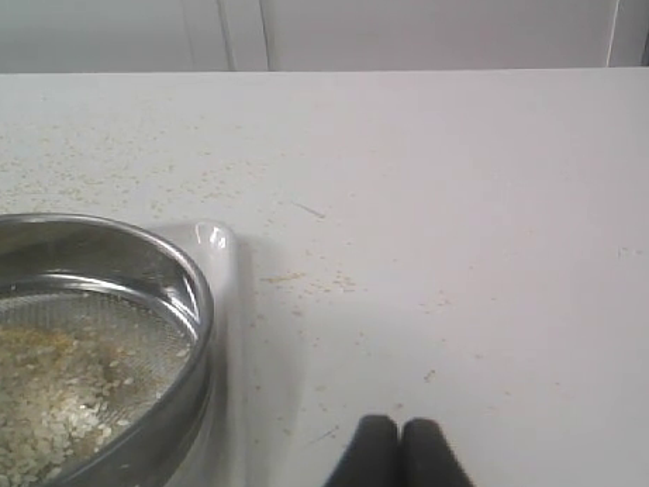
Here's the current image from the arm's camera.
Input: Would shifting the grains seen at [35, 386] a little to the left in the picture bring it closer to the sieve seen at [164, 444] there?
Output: No.
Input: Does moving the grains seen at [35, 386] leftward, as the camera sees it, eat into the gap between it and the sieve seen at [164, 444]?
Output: No.
